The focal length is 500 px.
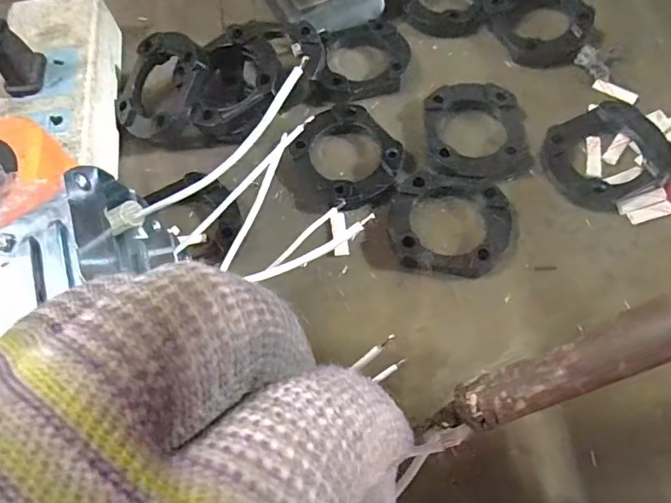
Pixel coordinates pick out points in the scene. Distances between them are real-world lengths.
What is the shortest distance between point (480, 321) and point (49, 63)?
0.255 m

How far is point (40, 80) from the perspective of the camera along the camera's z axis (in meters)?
0.259

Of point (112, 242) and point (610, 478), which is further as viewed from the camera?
point (610, 478)

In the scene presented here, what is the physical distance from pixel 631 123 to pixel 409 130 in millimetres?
111

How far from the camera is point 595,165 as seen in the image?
0.259 m

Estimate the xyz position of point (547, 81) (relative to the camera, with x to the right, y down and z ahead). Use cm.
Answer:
(12.0, -9.7, 28.6)

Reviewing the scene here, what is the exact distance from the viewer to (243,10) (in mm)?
320

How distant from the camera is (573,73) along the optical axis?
11.21 inches

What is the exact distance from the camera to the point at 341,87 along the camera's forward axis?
277mm

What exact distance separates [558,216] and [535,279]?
37 millimetres

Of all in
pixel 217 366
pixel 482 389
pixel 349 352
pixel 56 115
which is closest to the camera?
pixel 217 366

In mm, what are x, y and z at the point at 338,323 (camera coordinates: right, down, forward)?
(1, 33, 232)

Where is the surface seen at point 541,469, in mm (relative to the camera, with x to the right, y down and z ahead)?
(82, 87, 201)

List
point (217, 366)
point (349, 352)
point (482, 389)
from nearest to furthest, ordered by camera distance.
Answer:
point (217, 366) < point (482, 389) < point (349, 352)

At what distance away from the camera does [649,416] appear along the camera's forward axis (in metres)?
0.210

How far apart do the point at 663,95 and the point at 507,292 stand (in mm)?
151

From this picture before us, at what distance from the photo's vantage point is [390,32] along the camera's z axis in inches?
11.55

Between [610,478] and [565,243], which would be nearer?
[610,478]

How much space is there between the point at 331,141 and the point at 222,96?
6.8 centimetres

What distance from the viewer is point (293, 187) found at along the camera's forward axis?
26.5 centimetres

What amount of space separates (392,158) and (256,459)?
0.208 m

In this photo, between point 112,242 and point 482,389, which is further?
point 112,242

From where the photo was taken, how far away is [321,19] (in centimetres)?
30.1
